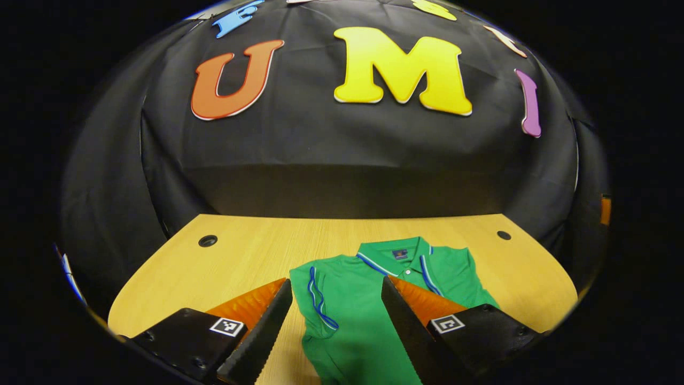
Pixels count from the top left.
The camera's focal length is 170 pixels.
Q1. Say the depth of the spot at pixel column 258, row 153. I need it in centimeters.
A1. 36.2 cm

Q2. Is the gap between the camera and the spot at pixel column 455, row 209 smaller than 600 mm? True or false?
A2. True

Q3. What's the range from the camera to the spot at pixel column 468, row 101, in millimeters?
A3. 285 mm

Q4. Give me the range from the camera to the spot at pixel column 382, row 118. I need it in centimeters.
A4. 32.9 cm

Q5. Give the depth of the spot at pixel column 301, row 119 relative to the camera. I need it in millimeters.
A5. 329 mm

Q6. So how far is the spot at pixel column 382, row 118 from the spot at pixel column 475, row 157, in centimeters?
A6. 30.8 cm

